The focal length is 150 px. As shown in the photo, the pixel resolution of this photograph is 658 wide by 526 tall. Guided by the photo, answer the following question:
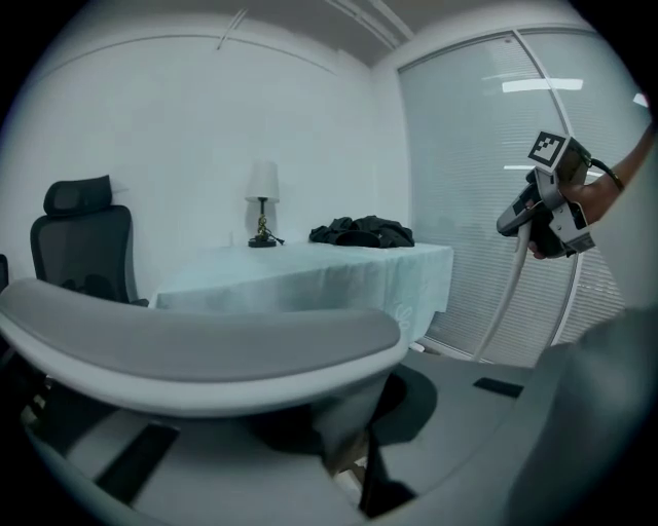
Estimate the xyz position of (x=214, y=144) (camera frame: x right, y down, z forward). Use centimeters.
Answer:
(-55.8, -56.5, 53.0)

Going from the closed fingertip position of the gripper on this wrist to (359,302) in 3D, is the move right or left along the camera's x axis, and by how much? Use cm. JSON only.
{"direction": "right", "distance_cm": 5.9}

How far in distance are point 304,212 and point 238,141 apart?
20.49 inches

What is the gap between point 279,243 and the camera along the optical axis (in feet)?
2.52

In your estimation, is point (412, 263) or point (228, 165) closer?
point (412, 263)

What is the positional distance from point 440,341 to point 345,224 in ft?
3.57

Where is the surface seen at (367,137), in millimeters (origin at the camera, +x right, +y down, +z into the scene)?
(294, -1001, 1025)

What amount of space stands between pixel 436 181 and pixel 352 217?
0.63m

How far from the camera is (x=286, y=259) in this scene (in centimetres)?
35.7

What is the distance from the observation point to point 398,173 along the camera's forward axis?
3.348 ft

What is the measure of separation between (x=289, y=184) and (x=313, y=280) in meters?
0.71

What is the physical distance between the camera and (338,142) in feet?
2.94

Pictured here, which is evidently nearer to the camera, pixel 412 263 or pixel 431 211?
pixel 412 263

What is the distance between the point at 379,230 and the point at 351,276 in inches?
18.93

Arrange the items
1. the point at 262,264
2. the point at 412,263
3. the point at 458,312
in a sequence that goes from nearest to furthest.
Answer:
the point at 262,264 < the point at 412,263 < the point at 458,312

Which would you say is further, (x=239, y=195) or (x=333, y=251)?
(x=239, y=195)

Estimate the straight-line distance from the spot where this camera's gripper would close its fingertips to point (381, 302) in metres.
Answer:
0.34

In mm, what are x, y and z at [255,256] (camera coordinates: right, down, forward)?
(-209, -16, 406)

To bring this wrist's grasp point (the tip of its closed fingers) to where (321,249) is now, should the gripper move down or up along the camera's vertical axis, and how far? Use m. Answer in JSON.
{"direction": "up", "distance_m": 0.101}

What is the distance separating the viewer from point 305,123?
0.75 meters

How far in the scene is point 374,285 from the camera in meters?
0.38

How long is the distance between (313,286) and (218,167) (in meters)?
0.76

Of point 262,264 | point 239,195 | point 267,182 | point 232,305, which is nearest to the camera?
point 232,305

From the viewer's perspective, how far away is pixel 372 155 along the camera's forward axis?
1.08m

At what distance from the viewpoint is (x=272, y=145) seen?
685mm

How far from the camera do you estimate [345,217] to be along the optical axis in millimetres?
948

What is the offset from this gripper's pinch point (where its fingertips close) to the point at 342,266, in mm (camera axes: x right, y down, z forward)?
(17, -44, 203)
